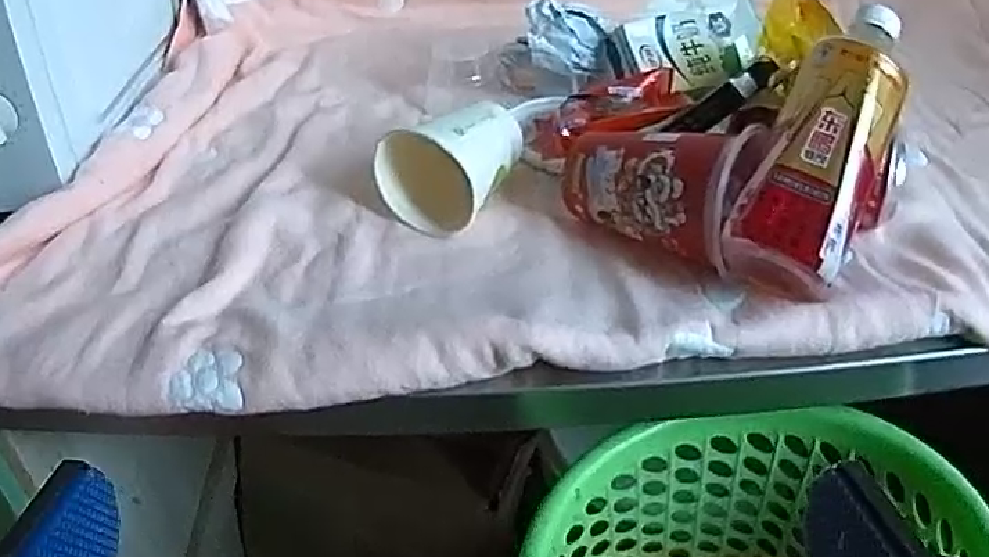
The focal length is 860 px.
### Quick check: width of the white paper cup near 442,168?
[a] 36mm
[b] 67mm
b

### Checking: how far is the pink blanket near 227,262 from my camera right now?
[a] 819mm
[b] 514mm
b

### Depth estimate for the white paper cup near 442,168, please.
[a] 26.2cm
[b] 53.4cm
b

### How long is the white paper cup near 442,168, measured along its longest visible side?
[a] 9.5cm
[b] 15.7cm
a

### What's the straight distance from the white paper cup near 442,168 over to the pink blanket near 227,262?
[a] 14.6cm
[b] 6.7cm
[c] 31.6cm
a

